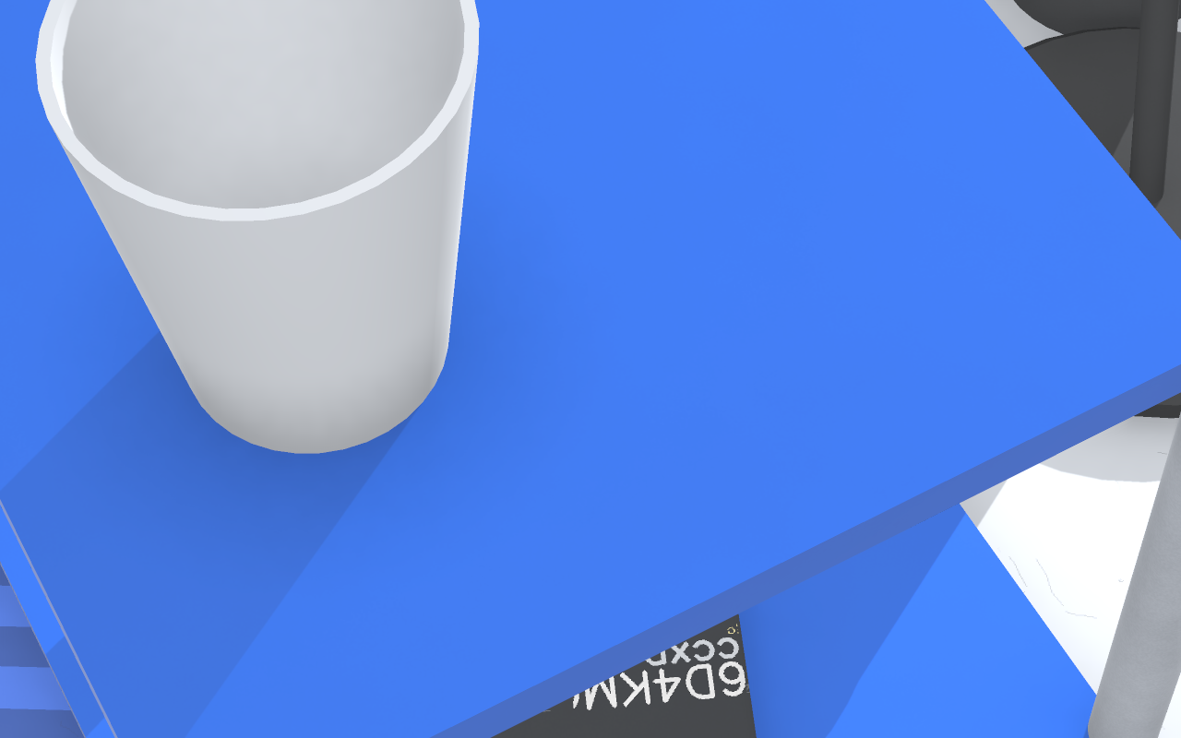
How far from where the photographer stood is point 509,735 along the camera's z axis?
0.829m

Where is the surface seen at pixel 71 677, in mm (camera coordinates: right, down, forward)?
(-161, 96, 853)

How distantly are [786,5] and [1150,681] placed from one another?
226mm

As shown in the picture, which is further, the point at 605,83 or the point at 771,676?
the point at 771,676

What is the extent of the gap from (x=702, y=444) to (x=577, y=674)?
0.208 ft

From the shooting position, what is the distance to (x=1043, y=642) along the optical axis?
2.796ft

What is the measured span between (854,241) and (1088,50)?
1.109 ft

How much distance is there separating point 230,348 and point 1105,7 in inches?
19.20

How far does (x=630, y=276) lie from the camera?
0.662m

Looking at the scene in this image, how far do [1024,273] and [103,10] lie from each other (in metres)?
0.227

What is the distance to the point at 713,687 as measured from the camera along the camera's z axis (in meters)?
0.836

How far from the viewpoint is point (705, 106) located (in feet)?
2.262

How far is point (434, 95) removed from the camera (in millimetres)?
604

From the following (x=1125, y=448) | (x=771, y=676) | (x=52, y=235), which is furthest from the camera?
(x=1125, y=448)

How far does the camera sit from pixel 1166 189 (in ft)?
3.085

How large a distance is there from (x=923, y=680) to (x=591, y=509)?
0.250 meters

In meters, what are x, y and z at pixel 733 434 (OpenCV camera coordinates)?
(0.033, 0.015, 0.637)

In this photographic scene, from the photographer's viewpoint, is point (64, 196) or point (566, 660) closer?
point (566, 660)

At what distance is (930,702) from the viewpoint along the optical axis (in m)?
0.842

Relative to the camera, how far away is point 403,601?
0.616m

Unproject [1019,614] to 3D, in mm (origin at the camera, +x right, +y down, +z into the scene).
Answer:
(134, 77, 858)

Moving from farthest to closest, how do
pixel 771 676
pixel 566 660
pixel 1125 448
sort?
pixel 1125 448 → pixel 771 676 → pixel 566 660

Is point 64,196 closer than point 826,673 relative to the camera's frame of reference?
Yes
